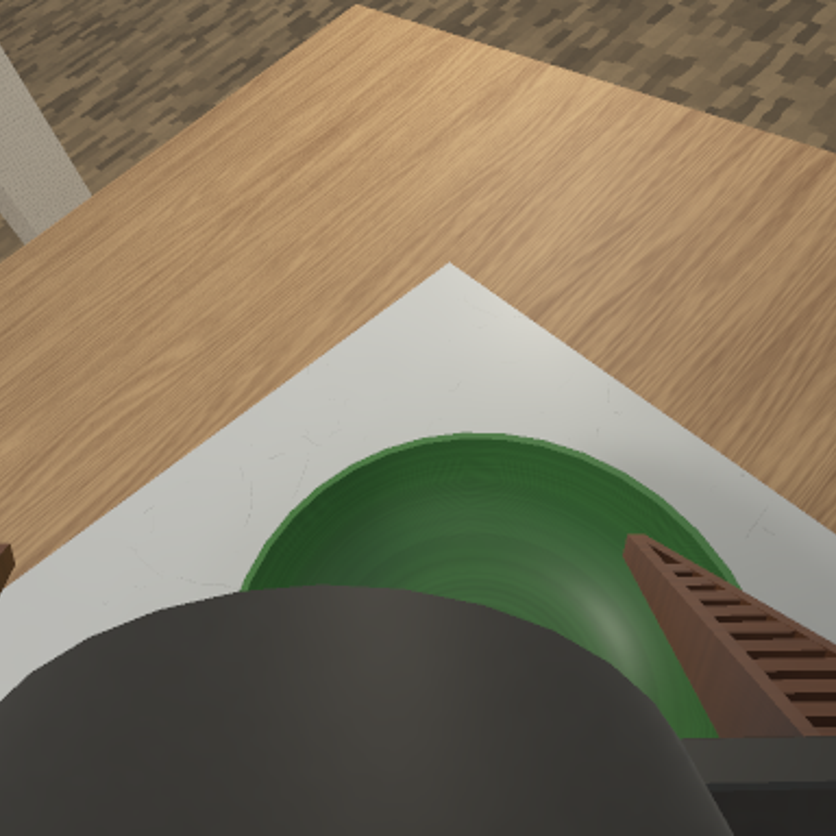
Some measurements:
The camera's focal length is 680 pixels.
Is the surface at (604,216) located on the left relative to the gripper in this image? no
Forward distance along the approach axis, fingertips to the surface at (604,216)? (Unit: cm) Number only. 32.6
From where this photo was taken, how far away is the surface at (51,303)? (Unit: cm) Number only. 47.2
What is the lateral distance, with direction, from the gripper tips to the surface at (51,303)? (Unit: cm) left 18.5
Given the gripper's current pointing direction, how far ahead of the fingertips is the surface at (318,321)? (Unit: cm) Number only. 30.2
